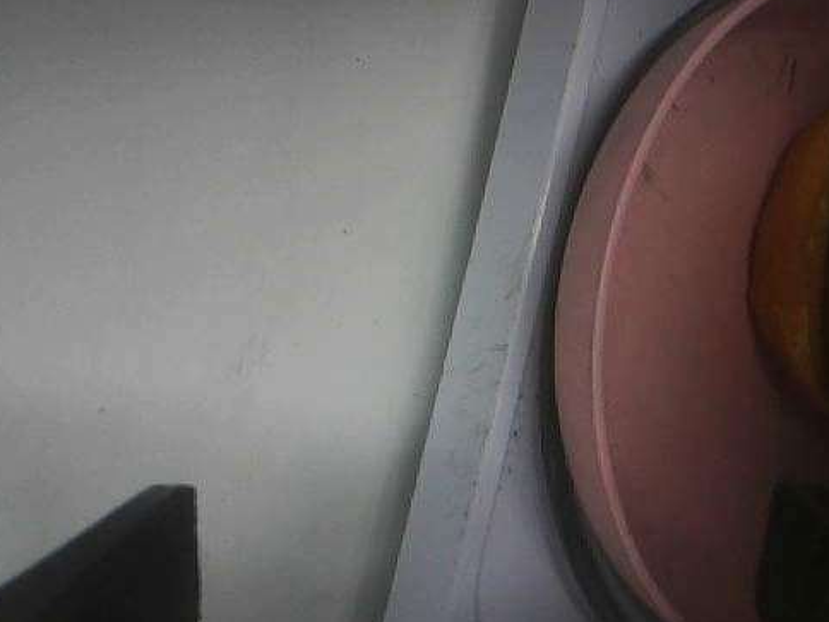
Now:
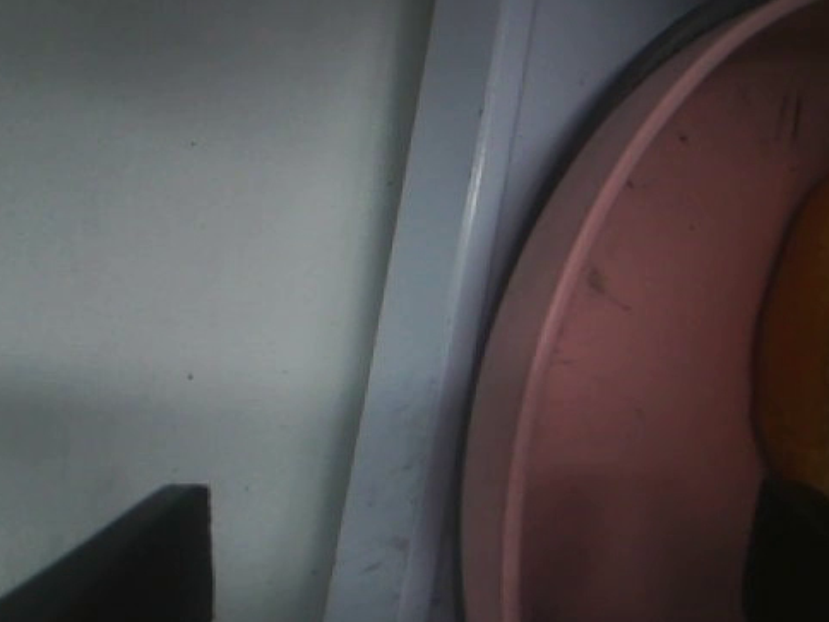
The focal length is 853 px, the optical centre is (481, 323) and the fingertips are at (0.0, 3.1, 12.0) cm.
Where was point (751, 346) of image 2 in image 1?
[748, 243]
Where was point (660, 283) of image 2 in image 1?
[687, 181]
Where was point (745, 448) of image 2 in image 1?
[743, 317]
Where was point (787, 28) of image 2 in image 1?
[786, 3]
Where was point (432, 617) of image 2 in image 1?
[518, 406]
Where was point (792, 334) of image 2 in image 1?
[780, 230]
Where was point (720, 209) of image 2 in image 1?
[733, 132]
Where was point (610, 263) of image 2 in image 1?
[658, 163]
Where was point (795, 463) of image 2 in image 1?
[778, 324]
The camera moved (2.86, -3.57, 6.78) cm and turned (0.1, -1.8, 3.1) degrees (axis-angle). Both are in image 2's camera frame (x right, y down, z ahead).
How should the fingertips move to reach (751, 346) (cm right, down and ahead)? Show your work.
Same point in image 1: (748, 243)
Lens distortion: small
Corrected for the turn = (748, 243) rotated by (-0.1, 1.8, -3.1) degrees = (773, 228)
Parallax in y = 228 - 346 = -118 px
Pixels from centre = 228 - 323 = -95 px
Depth = (focal length * move down - pixels from centre * move ahead) / parallax = (853 * (-3.57) - (-95) * 6.78) / (-118) = (-3045.21 - (-644.1)) / (-118) = -2401.11 / (-118) = 20.3 cm
Right of the camera = (x - centre x) * depth / focal length = (751 - 481) * 20.3 / 853 = 6.4 cm
Down from the camera = (y - centre y) * depth / focal length = (346 - 323) * 20.3 / 853 = 0.5 cm
Offset = (right, down, depth) - fingertips = (6.4, 0.5, 20.3) - (0.0, 3.1, 12.0) = (6.4, -2.6, 8.3) cm
Between the fingers? no
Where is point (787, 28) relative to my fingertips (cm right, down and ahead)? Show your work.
Same point in image 1: (786, 3)
Lens distortion: too large to triangulate
Estimated depth ~ 18.1 cm
Right of the camera = (x - centre x) * depth / focal length = (787 - 481) * 18.1 / 853 = 6.5 cm
Down from the camera = (y - centre y) * depth / focal length = (28 - 323) * 18.1 / 853 = -6.3 cm
Offset = (right, down, depth) - fingertips = (6.5, -6.3, 18.1) - (0.0, 3.1, 12.0) = (6.5, -9.4, 6.1) cm
Between the fingers? no
